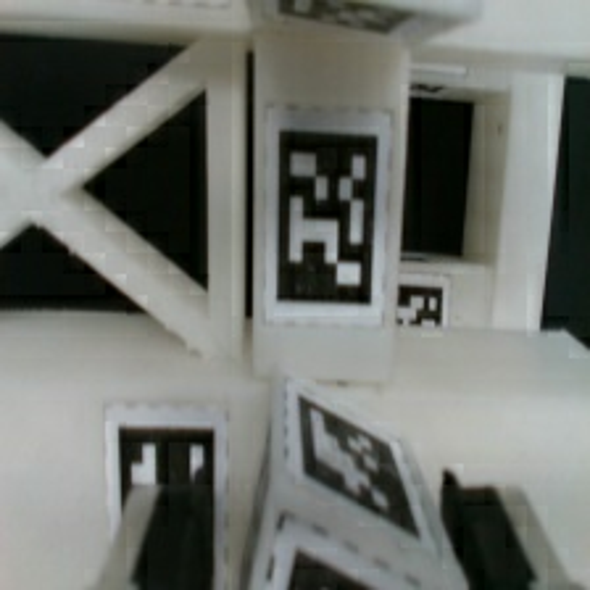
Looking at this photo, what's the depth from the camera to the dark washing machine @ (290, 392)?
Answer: There isn't a dark washing machine in this view.
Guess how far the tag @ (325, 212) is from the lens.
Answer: 8.7 cm
